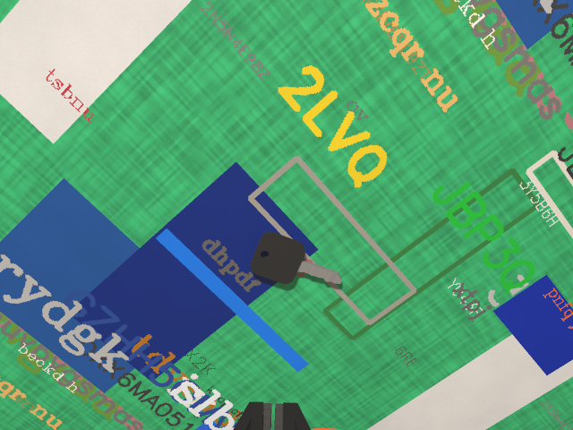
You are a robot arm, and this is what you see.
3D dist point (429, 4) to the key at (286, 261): 4.7 inches
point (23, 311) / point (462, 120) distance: 8.6 inches
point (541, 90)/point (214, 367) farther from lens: point (214, 367)
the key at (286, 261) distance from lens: 7.8 inches
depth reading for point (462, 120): 7.1 inches
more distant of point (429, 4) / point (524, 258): point (524, 258)
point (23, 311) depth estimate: 8.3 inches
